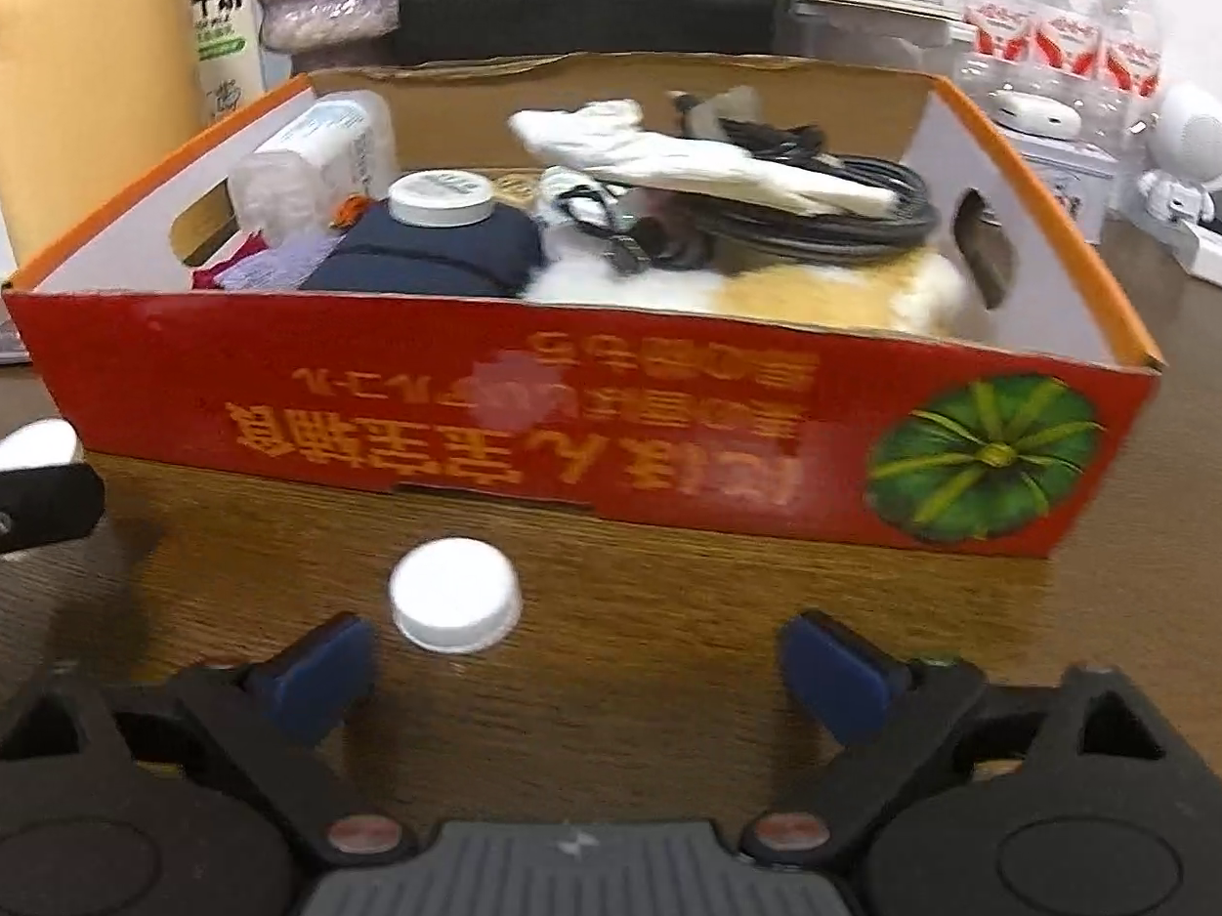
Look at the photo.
1. Sorting objects by depth in ascending order, with depth measured from the camera, which comes first, the dark pouch or the small white cap near (455, 594)?
A: the small white cap
B: the dark pouch
A
2. Advising a photographer using on-camera flash on two matching objects: which risks being overexposed, the small white cap near (455, 594) or the dark pouch?
A: the dark pouch
B: the small white cap
B
